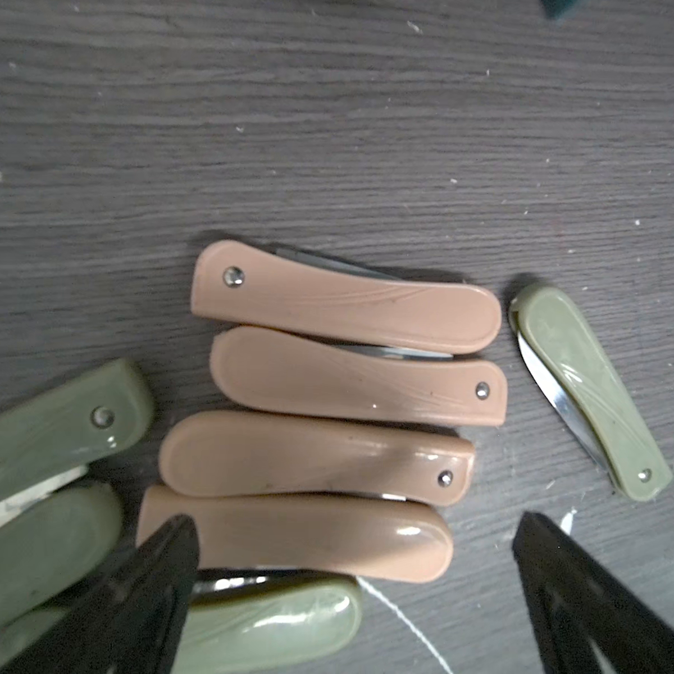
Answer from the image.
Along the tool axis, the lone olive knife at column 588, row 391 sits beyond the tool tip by 2.1 inches.
